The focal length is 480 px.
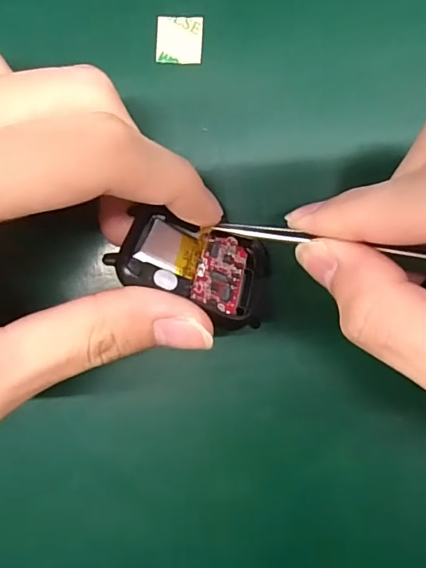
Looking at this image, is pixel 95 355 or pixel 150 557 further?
pixel 150 557

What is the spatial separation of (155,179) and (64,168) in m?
0.02

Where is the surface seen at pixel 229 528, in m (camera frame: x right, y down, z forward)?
(0.006, 0.087, 0.172)

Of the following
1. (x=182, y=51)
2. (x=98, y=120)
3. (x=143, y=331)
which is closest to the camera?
(x=98, y=120)

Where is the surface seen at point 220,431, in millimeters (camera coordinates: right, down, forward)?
(3, 52, 171)

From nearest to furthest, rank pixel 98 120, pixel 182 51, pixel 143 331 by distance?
pixel 98 120 → pixel 143 331 → pixel 182 51

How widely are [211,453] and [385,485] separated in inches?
2.39

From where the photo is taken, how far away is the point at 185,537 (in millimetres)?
173

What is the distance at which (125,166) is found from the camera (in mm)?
113

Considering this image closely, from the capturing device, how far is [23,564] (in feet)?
0.59

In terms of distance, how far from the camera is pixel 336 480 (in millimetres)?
168

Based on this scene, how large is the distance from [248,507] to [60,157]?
13.4 cm

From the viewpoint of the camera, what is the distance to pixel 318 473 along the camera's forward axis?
0.17 m

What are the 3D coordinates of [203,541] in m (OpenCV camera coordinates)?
(-0.004, 0.092, 0.173)

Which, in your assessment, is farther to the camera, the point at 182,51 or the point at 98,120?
the point at 182,51

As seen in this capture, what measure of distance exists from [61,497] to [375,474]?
11.3 cm

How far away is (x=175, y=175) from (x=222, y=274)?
0.04m

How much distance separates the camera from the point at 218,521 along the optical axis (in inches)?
6.77

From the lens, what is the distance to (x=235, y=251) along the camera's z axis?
0.16 meters

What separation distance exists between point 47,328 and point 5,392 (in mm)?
19

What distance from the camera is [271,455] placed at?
170mm

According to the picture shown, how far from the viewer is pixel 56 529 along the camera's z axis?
0.583 feet

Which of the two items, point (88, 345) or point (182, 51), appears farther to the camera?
point (182, 51)
